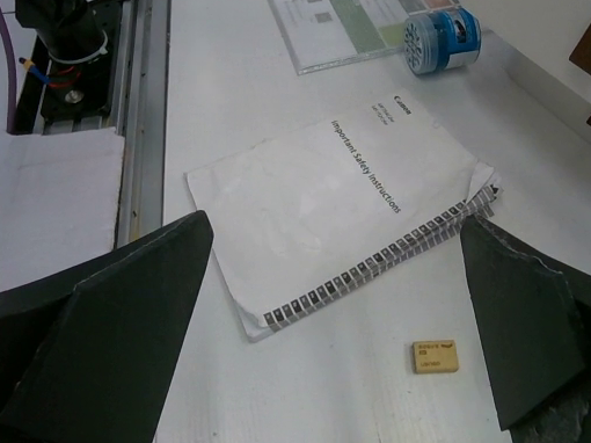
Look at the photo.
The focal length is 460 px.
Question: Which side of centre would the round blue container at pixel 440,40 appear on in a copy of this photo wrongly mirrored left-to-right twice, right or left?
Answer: Right.

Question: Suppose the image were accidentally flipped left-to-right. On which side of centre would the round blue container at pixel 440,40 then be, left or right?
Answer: Left.

